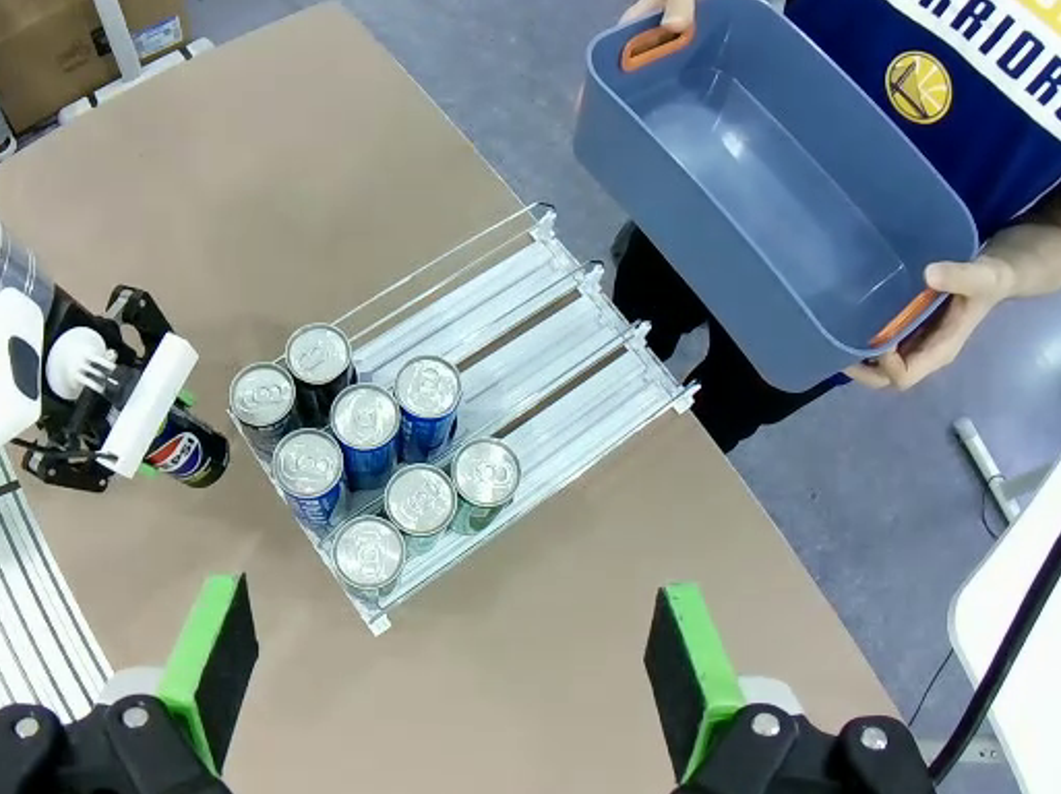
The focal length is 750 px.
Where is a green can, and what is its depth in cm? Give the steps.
Position in the image: (484, 470)
Endpoints: (456, 486), (516, 486)
Apparent size = 516 - 456 = 60 px
Actual size ≈ 4.3 cm
Distance = focal length × actual size / apparent size = 750 × 4.3 / 60 = 53.8 cm
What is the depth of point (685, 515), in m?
0.680
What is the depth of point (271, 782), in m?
0.575
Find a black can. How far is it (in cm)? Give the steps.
Position in the image: (319, 356)
Endpoints: (294, 381), (352, 366)
Apparent size = √((352 - 294)² + (381 - 366)²) = 60 px
Actual size ≈ 4.6 cm
Distance = focal length × actual size / apparent size = 750 × 4.6 / 60 = 57.5 cm
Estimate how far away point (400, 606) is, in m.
0.635
